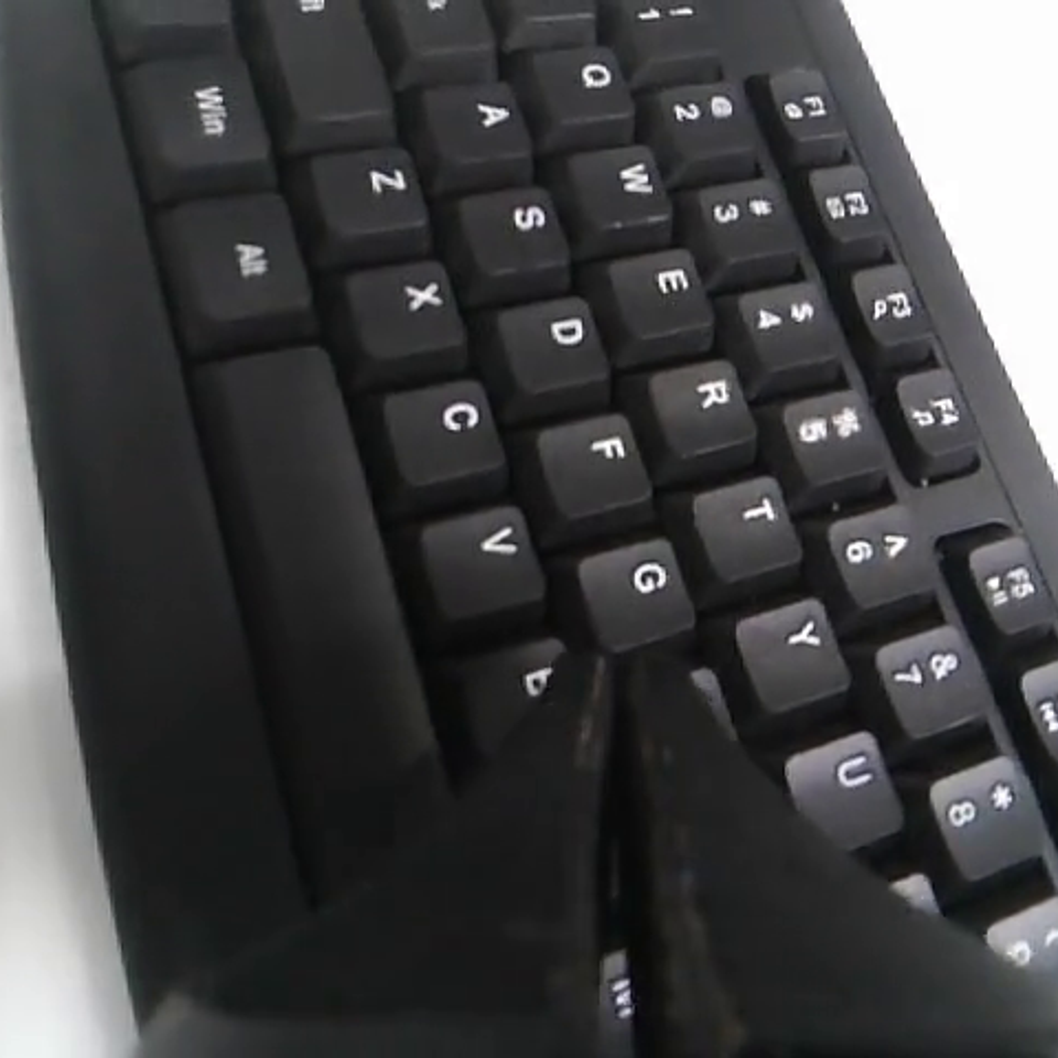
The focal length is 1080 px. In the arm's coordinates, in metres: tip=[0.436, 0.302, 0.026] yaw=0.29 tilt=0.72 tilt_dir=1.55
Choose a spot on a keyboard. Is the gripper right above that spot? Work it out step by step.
Keyboard: at (470, 340)
Where the gripper would land: (571, 797)
Offset right in the image: about -0.015 m
Offset up in the image: about 0.064 m
Image right, in the arm's axes = (cos(yaw), sin(yaw)) = (cos(0.29), sin(0.29)) = (0.958, 0.286)
Image up, in the arm's axes = (-sin(yaw), cos(yaw)) = (-0.286, 0.958)
Move = offset right * image right + offset up * image up = -0.015 * (0.958, 0.286) + 0.064 * (-0.286, 0.958) = (-0.033, 0.057) m
New position = tip + move = (0.436, 0.302) + (-0.033, 0.057) = (0.403, 0.359) m
Length of the move = sqrt((-0.033)^2 + 0.057^2) = 0.066 m
Lined up (within 0.02 m)? 0.066 >= 0.02, so no
